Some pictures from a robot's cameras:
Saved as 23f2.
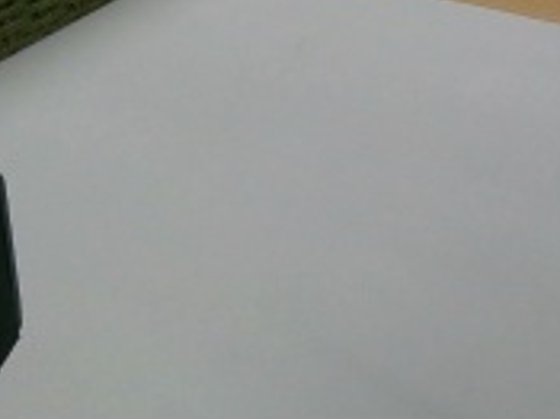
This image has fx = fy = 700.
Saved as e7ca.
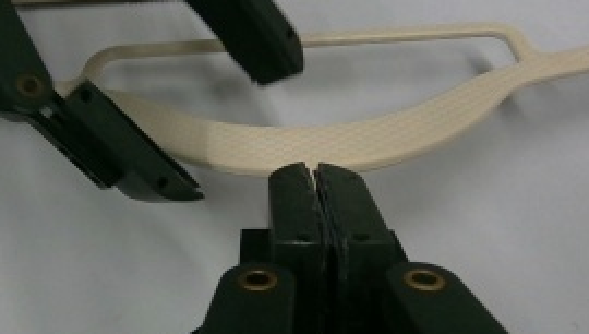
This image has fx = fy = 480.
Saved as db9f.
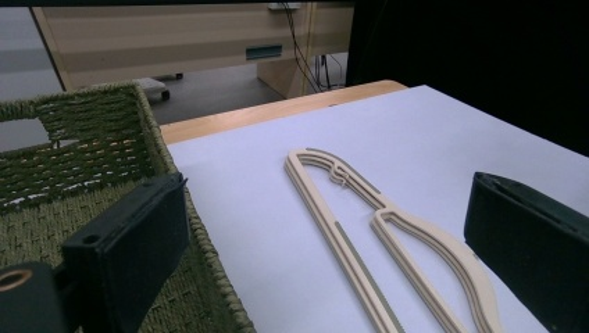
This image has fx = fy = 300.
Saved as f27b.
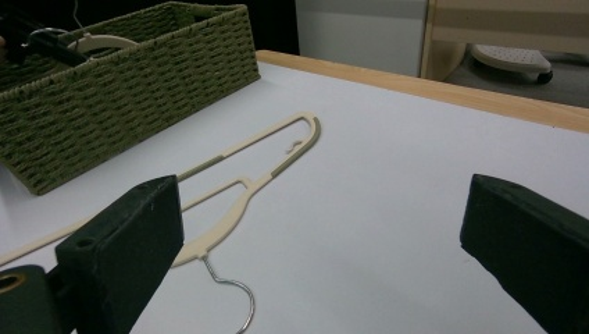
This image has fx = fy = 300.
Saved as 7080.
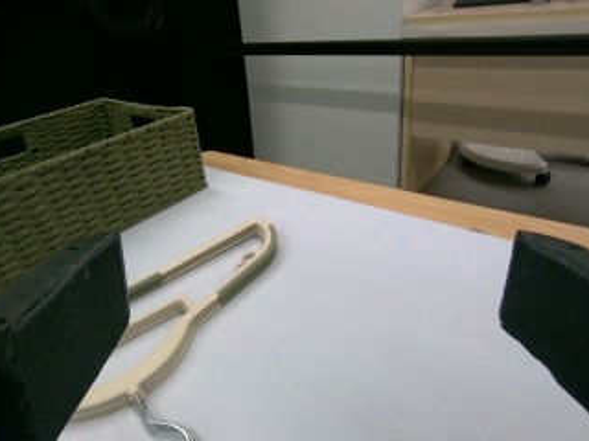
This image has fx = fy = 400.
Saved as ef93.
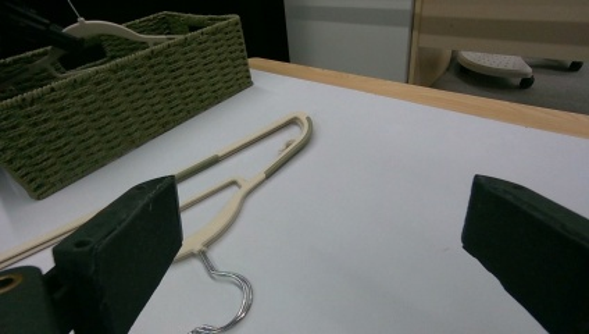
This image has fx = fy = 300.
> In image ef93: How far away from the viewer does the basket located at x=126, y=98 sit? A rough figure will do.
Approx. 41 cm.
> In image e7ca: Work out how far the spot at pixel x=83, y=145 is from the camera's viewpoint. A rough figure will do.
Approx. 12 cm.
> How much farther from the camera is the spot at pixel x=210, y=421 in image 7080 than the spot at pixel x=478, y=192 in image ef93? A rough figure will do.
19 cm.
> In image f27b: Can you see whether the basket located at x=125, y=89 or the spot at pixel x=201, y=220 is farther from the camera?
The basket located at x=125, y=89.
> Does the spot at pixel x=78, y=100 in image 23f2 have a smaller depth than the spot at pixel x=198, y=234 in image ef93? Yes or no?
No.
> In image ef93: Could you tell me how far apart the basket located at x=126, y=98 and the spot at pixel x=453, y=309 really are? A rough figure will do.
Approx. 44 cm.
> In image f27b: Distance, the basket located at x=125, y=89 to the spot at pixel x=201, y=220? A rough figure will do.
Approx. 22 cm.
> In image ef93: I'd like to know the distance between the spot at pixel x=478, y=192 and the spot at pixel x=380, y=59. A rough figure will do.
Approx. 159 cm.
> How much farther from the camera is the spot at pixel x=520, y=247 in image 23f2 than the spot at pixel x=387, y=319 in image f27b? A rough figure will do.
9 cm.
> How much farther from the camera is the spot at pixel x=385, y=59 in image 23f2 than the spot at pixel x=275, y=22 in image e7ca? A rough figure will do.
27 cm.
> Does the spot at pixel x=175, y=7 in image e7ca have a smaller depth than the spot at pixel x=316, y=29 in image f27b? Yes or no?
Yes.
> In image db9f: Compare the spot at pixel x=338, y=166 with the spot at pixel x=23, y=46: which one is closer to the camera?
The spot at pixel x=338, y=166.
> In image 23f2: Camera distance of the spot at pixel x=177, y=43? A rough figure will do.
Approx. 46 cm.
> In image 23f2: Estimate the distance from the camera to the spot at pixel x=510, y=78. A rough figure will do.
Approx. 38 cm.
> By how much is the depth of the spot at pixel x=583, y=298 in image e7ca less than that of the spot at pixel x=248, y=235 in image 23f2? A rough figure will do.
18 cm.
